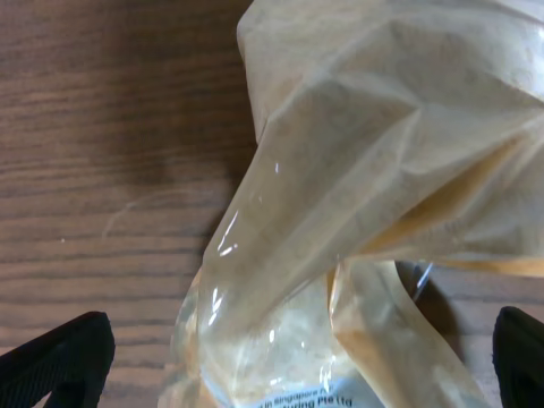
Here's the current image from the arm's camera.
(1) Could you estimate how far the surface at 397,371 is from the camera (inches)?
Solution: about 4.4 in
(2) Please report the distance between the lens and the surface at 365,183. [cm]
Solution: about 8.9 cm
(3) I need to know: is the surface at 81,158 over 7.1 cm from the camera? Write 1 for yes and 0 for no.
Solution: 1
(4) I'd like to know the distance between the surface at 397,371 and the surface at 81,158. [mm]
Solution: about 141 mm
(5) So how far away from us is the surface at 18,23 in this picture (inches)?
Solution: about 5.6 in
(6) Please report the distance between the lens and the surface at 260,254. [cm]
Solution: about 9.8 cm
